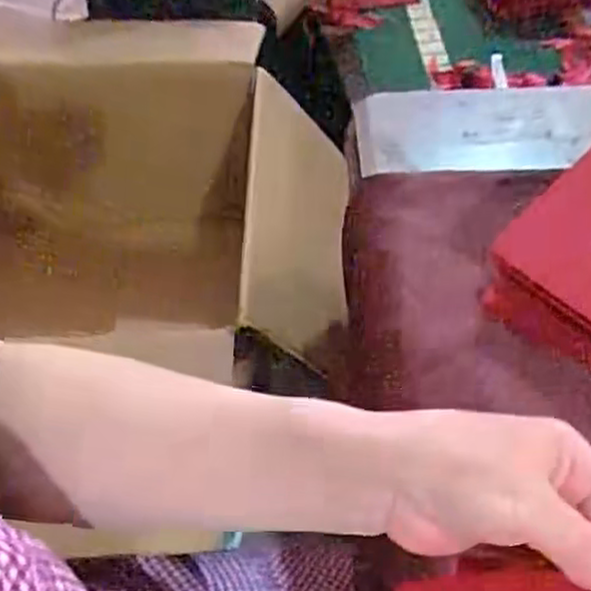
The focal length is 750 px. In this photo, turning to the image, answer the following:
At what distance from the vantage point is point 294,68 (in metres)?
1.270

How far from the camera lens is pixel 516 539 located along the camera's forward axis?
279 millimetres

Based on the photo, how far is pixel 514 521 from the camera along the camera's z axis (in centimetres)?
27.6

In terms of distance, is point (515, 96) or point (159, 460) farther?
point (515, 96)

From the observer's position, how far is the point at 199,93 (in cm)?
87.8

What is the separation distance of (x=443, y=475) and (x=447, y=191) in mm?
295

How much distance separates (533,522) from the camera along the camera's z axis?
27.5cm

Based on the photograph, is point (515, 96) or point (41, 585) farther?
point (515, 96)

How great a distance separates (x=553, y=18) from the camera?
1.203 meters

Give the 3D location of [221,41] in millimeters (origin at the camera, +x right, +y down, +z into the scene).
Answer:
(-89, -320, 1000)

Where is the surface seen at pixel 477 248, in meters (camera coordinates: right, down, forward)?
(0.121, -0.031, 0.490)

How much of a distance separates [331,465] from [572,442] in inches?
4.00

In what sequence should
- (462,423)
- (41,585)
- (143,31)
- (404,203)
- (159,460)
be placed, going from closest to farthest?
(41,585) < (462,423) < (159,460) < (404,203) < (143,31)

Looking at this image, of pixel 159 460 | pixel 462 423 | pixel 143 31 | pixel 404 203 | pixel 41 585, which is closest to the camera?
pixel 41 585

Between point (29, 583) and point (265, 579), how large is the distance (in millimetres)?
316

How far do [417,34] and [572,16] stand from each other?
0.954ft

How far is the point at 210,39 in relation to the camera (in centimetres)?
100.0

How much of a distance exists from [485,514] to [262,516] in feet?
0.311

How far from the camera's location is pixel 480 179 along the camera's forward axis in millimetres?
527

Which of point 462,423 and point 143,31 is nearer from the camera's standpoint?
point 462,423

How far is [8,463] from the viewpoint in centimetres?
35.7

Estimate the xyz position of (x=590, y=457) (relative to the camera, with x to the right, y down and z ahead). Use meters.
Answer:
(0.124, 0.068, 0.300)
